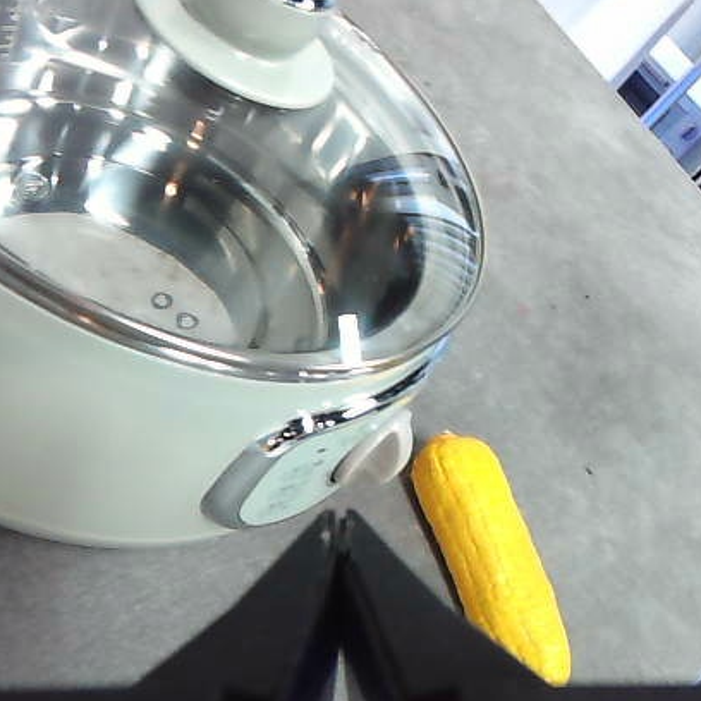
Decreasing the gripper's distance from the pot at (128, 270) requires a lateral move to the left.
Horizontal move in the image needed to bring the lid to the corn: right.
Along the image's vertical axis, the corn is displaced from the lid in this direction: down.
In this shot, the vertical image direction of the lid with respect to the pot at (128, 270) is up.
